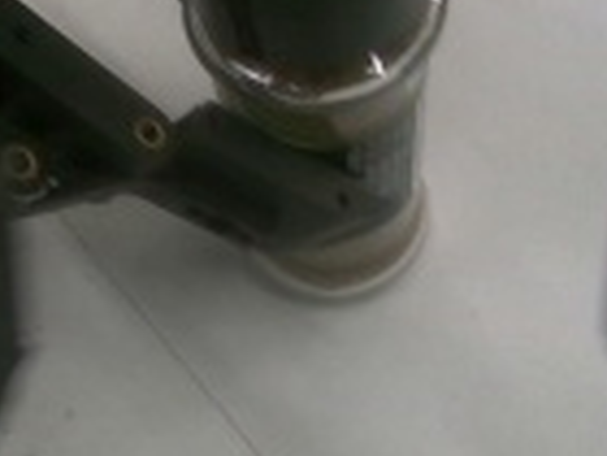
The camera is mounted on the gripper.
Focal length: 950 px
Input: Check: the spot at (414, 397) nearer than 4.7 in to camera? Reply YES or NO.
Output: NO.
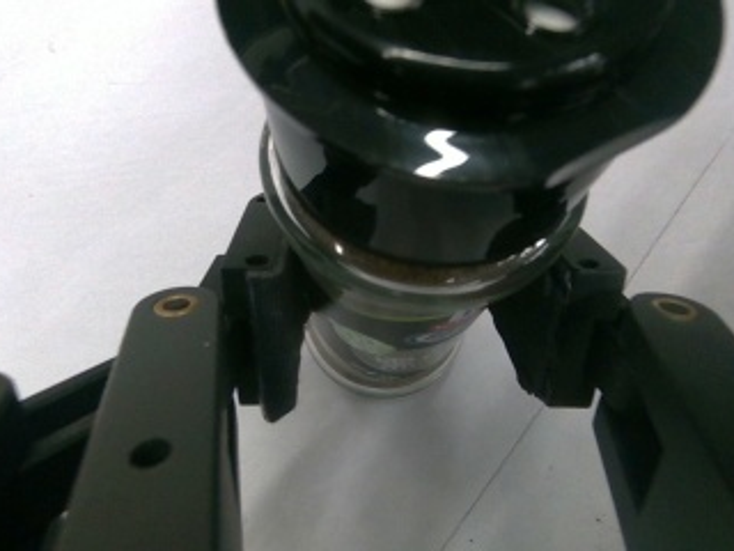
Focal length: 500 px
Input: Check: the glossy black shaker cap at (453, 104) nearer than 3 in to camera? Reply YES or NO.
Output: YES.
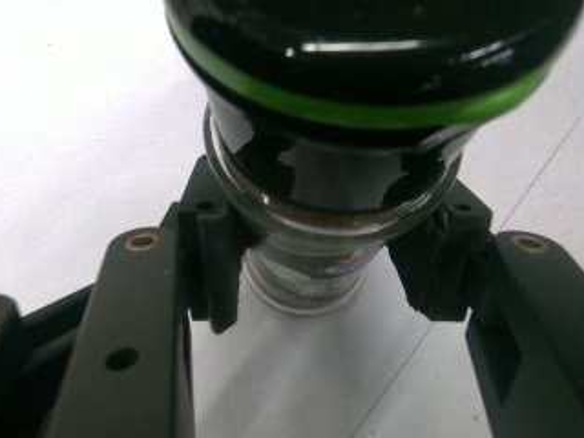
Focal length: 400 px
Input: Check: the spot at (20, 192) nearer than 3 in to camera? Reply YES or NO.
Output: NO.
